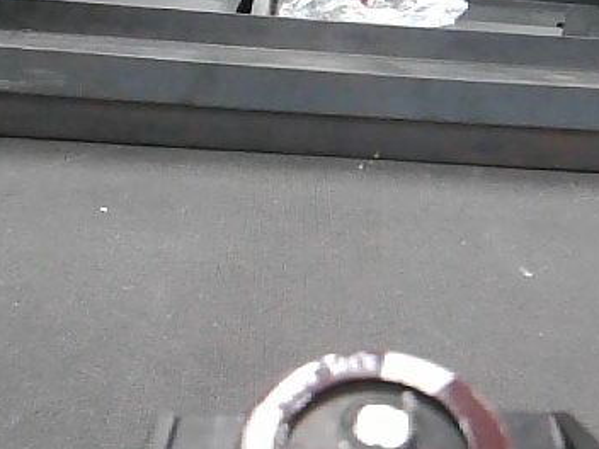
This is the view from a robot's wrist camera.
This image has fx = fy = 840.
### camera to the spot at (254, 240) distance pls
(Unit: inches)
I'd estimate 24.7 in.

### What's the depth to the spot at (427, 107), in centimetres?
Approximately 71.1 cm.

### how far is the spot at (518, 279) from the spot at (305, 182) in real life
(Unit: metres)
About 0.206 m, straight-line.

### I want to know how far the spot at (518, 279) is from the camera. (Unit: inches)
The depth is 23.7 in.

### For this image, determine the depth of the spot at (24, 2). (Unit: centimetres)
Looks like 105.8 cm.

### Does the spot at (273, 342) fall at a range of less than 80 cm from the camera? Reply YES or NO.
YES

